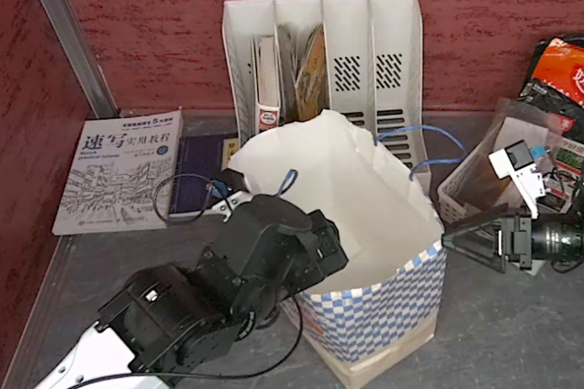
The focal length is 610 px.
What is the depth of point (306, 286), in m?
0.623
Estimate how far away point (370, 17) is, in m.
1.060
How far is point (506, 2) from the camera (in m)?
1.075
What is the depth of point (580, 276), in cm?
100.3
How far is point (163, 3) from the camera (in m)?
1.073
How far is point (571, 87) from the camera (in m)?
1.034
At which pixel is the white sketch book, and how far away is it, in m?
(122, 172), 1.117 m
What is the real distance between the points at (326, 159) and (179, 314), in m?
0.524
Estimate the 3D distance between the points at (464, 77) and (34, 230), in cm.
82.0
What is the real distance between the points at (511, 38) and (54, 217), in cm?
87.5
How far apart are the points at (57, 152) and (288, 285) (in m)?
0.707
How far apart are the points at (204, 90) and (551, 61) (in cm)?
67.3
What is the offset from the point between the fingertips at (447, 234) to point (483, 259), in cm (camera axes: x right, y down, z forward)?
3.1, 2.1, -6.8
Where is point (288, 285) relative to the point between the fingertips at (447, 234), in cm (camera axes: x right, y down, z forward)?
-17.5, 3.5, -15.3
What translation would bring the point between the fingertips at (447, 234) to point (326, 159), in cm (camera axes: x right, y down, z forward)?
-16.6, -9.6, 20.9
